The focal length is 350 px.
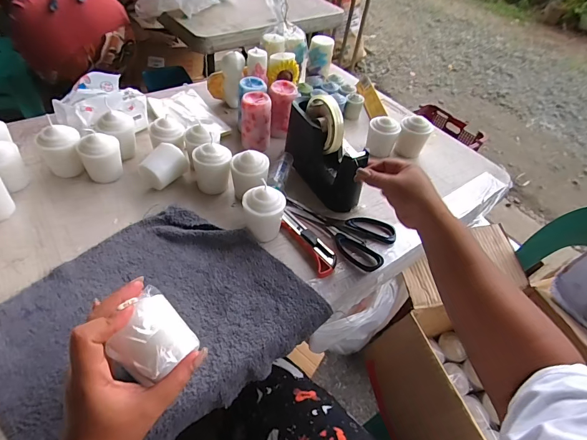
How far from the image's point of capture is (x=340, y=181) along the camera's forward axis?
0.525 meters

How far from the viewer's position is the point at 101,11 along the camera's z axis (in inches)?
40.41

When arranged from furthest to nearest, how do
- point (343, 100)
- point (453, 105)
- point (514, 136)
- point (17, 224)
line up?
1. point (453, 105)
2. point (514, 136)
3. point (343, 100)
4. point (17, 224)

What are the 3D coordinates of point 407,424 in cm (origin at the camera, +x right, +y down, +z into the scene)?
(17.2, 30.8, 52.9)

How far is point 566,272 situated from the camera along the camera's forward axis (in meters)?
0.659

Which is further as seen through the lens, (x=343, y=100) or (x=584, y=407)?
(x=343, y=100)

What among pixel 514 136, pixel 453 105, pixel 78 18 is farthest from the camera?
pixel 453 105

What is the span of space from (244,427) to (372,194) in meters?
0.391

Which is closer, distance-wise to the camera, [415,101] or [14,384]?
[14,384]

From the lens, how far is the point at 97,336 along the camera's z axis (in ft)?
0.826

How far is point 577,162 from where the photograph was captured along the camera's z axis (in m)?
2.133

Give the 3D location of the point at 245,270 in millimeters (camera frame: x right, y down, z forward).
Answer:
(-63, 66, 453)

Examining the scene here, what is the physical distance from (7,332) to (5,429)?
10.1 cm

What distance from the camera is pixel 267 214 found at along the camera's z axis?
0.452m

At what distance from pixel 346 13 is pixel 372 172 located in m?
2.196

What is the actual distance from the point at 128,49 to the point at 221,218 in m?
0.935

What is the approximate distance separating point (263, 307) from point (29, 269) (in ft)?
0.967

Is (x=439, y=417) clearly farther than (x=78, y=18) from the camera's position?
No

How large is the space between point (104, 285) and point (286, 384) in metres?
0.293

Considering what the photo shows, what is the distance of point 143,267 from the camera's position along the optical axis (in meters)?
0.440

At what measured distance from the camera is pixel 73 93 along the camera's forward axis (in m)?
0.586

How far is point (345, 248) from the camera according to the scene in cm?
49.5

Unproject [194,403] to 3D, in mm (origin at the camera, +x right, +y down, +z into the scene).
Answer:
(-101, 188, 354)
